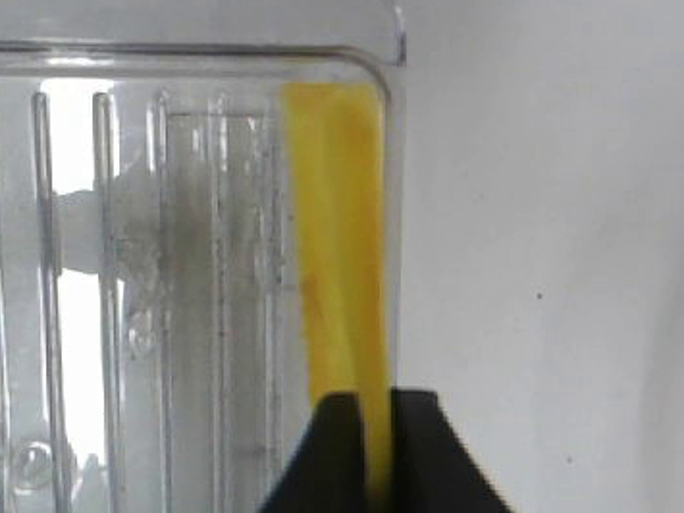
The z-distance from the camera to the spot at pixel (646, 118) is 20.1 centimetres.
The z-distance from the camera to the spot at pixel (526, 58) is 19.4 centimetres.
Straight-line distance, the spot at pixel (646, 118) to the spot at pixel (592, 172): 1.6 centimetres.
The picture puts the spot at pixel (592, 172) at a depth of 20.2 centimetres.
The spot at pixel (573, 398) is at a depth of 21.4 centimetres.
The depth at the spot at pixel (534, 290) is 20.7 centimetres.
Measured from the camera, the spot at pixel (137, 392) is 20.0 centimetres away.
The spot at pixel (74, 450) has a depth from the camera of 20.1 centimetres.
